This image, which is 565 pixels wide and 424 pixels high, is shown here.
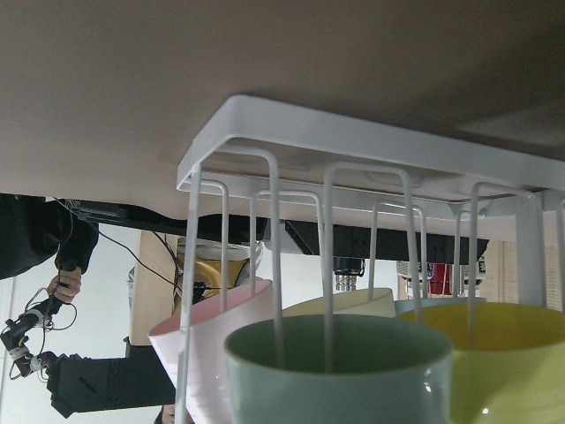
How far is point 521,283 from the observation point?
11.54 inches

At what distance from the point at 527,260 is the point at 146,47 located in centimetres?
28.5

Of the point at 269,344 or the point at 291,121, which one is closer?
the point at 291,121

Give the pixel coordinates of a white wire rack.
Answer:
(353, 132)

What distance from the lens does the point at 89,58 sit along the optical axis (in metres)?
0.123

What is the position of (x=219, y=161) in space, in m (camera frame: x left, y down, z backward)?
(0.038, -0.032, -0.246)

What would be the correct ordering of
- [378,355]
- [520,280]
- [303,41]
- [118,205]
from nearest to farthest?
[303,41] < [378,355] < [520,280] < [118,205]

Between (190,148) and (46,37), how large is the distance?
0.106 metres

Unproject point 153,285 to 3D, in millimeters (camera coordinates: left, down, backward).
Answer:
(345, 190, -1093)

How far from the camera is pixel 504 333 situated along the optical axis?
205mm

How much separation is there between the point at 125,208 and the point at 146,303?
66.5 cm

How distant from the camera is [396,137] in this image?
0.547 feet

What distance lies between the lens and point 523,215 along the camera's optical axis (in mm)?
293

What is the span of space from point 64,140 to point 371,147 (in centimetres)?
15.8

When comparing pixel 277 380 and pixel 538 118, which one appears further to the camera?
pixel 538 118

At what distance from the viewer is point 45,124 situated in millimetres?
190

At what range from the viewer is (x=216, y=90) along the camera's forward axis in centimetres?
14.2

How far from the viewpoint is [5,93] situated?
153mm
